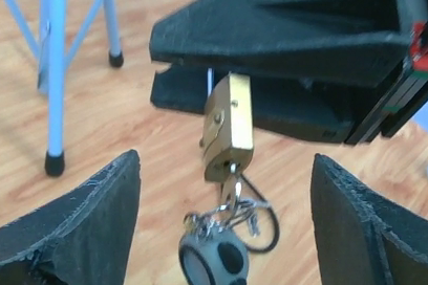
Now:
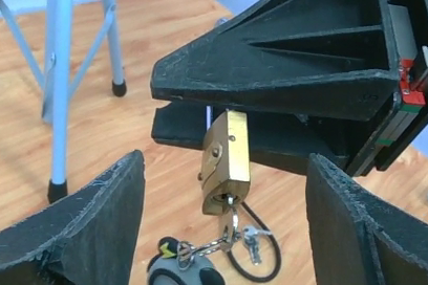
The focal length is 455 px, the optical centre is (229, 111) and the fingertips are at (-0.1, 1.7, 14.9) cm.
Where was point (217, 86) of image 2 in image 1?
[220, 48]
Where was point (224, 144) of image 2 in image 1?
[226, 110]
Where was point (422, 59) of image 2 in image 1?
out of view
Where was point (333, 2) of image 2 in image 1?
out of view
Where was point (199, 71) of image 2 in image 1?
[201, 33]
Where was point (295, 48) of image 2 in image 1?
[301, 9]
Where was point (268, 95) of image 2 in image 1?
[272, 59]
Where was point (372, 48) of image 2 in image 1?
[383, 10]
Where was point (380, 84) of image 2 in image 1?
[390, 48]
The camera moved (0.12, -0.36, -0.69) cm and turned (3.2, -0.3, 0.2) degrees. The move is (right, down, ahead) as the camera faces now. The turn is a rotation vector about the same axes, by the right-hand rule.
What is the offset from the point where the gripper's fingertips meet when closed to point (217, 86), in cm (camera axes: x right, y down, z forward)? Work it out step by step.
In image 1: (220, 48)
Lens distortion: small
With the camera's turn undone = (220, 48) rotated by (-3.2, 0.3, -0.2) degrees = (222, 74)
Shift in y = 74 - 86 = -12 px
Pixels from centre = 74 - 111 = -37 px
Depth = (focal length * move down - pixels from centre * move ahead) / shift = (455 * (-0.36) - (-37) * (-0.69)) / (-12) = (-163.8 - 25.53) / (-12) = -189.33 / (-12) = 15.8 cm
Right of the camera = (x - centre x) * depth / focal length = (217 - 229) * 15.8 / 455 = -0.4 cm
Down from the camera = (y - centre y) * depth / focal length = (86 - 111) * 15.8 / 455 = -0.9 cm
Offset = (right, down, depth) - fingertips = (-0.4, -0.9, 15.8) - (-0.1, 1.7, 14.9) = (-0.3, -2.6, 0.9) cm
Between the fingers? no
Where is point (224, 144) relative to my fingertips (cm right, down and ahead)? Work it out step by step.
In image 1: (226, 110)
Lens distortion: small, but the parallax is too slight for a reliable depth
Depth ~ 14.8 cm
Right of the camera = (x - centre x) * depth / focal length = (224 - 229) * 14.8 / 455 = -0.2 cm
Down from the camera = (y - centre y) * depth / focal length = (144 - 111) * 14.8 / 455 = 1.1 cm
Offset = (right, down, depth) - fingertips = (-0.2, 1.1, 14.8) - (-0.1, 1.7, 14.9) = (-0.1, -0.6, -0.1) cm
Between the fingers? yes
